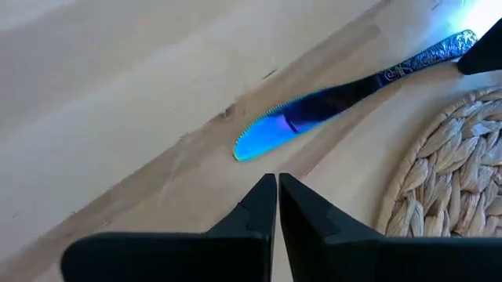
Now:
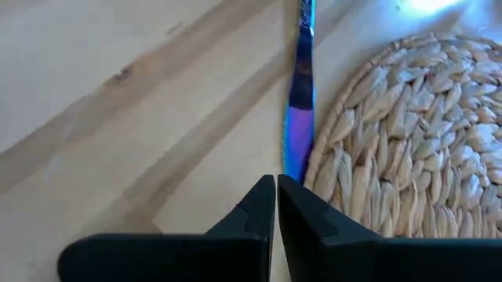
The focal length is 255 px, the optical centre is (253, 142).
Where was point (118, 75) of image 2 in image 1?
[223, 114]
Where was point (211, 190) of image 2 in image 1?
hidden
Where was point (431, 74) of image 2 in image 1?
out of view
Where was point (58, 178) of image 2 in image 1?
[169, 202]
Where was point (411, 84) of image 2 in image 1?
[486, 137]
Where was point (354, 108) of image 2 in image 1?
[428, 158]
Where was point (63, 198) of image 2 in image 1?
[172, 220]
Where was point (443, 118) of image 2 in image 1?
out of view
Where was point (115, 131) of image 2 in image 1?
[216, 164]
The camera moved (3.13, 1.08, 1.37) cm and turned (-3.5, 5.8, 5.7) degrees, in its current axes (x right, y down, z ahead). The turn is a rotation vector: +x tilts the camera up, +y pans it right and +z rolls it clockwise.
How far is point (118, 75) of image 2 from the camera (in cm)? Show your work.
Same point in image 1: (223, 114)
Lens distortion: small
Without the rotation = (223, 114) rotated by (3.5, -5.8, -5.7) degrees = (193, 102)
Disparity in x = 193 - 118 = 75 px
Pixels from centre = 193 - 253 = -60 px
Depth = (focal length × move right - pixels from centre × move ahead) / disparity = (255 × 3.13 - (-60) × 1.37) / 75 = (798.15 - (-82.2)) / 75 = 880.35 / 75 = 11.7 cm
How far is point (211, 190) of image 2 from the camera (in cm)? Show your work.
Same point in image 1: hidden, so can't triangulate
Depth ≈ 12.8 cm
